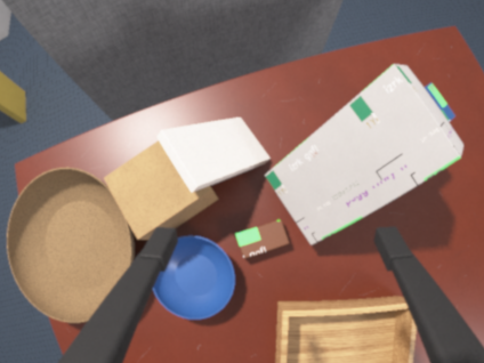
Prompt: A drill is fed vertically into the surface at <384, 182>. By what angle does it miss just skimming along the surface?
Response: 39°

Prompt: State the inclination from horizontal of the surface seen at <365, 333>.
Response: 0°

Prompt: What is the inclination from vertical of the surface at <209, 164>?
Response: 44°

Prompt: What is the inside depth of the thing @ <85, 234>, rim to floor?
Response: 44 mm

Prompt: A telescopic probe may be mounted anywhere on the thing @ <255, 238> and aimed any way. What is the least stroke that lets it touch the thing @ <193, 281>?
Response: 15 mm

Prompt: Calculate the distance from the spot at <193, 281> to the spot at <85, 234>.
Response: 143 mm

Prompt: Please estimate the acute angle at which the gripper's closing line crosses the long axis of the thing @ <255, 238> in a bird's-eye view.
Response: 19°

